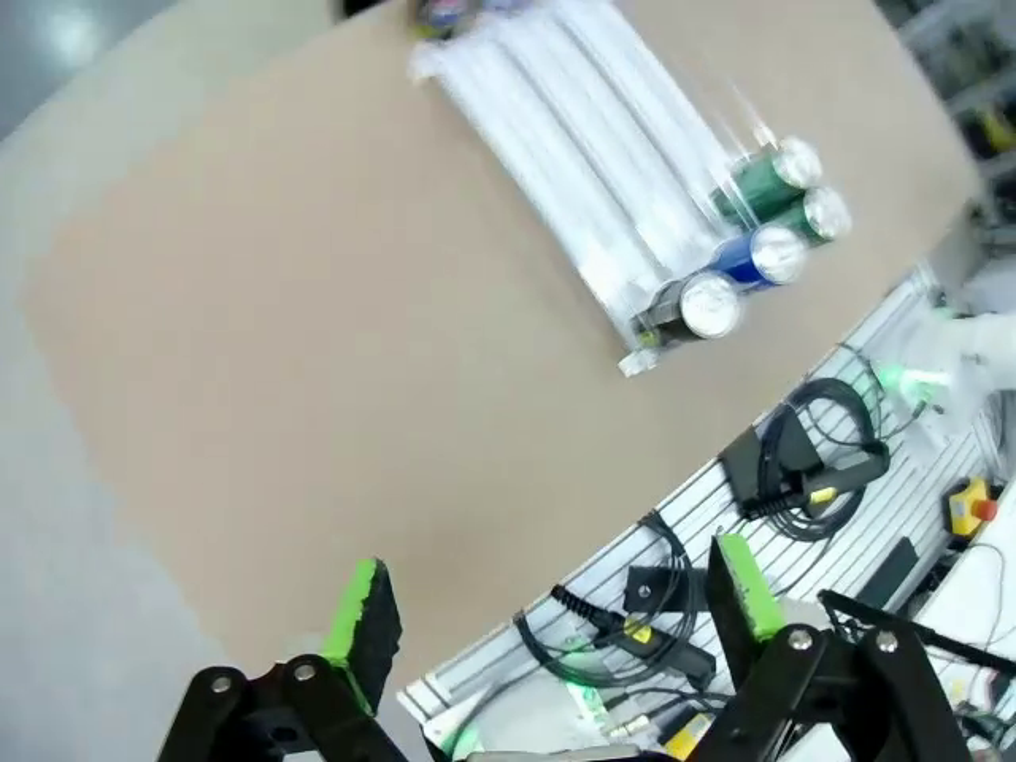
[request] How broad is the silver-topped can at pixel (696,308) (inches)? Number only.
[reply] 1.9
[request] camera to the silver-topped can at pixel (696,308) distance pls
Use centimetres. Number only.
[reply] 42.5
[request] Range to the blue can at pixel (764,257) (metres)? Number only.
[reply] 0.417
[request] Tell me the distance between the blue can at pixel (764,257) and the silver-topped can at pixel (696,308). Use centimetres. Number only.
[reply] 7.2
